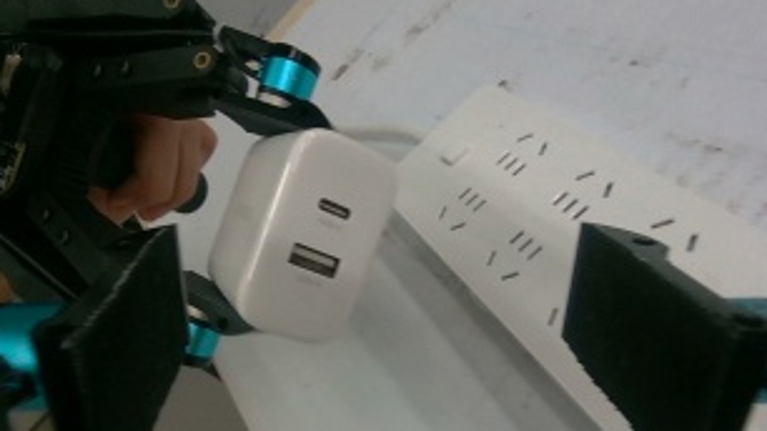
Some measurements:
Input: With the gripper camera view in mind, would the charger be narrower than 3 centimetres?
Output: no
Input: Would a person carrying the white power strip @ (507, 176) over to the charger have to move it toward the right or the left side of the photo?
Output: left
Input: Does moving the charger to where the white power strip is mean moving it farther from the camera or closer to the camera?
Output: farther
